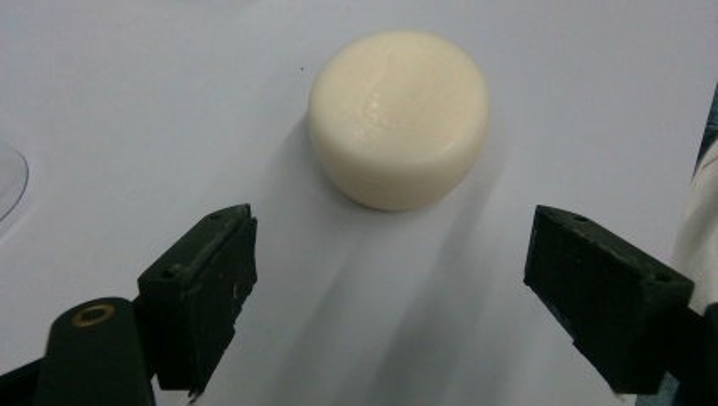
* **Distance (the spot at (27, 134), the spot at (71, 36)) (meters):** 0.061
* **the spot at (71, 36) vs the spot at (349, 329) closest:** spot at (349, 329)
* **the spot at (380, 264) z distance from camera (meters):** 0.138
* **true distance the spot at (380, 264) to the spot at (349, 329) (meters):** 0.026
